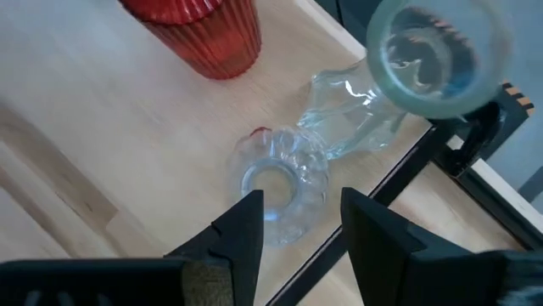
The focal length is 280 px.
Looking down the gripper's axis, the fingertips are behind the ribbed red vase by 3.9 cm.
Relative to the gripper, the ribbed red vase is on the left.
From the hand camera's perspective, the ribbed red vase is offset from the gripper centerline by 6.5 cm up.
